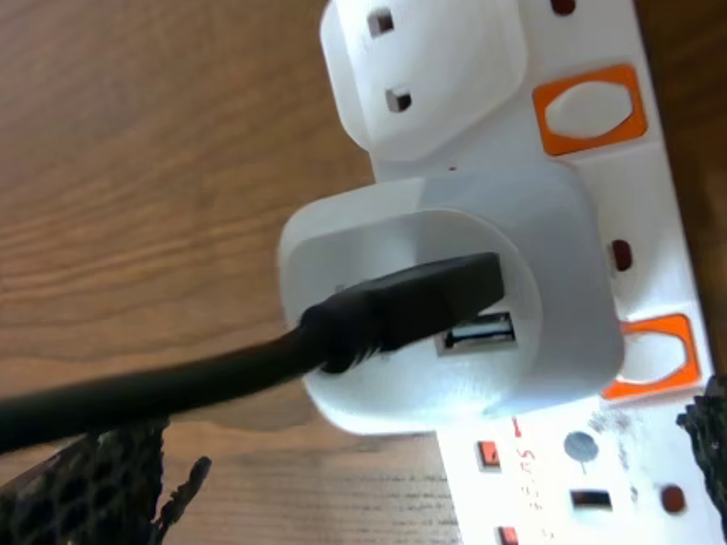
[request] Which way and how far, on each of its three axes, should the hand travel to reach the white rounded adapter?
Options: left by 2.1 centimetres, then up by 1.5 centimetres, then forward by 0.3 centimetres | right by 2.1 centimetres, then up by 1.5 centimetres, then forward by 0.3 centimetres
[reply] right by 2.1 centimetres, then up by 1.5 centimetres, then forward by 0.3 centimetres
